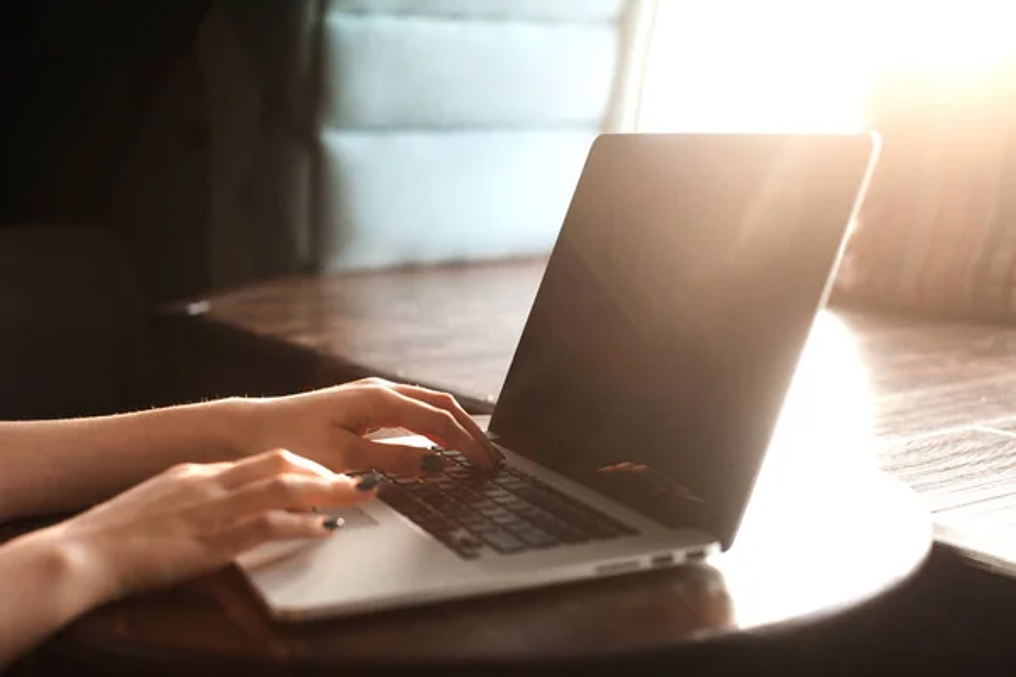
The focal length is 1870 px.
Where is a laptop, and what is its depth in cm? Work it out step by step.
Location: (615, 383)
Opposite edges: (325, 616), (859, 134)
Span in the image = √((859 - 325)² + (616 - 134)²) = 719 px
Real span ≈ 36.0 cm
Depth = focal length · real span / span in the image = 1870 · 36.0 / 719 = 93.6 cm
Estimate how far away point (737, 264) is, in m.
0.94
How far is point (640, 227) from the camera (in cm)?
101.5
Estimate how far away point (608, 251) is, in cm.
103.8
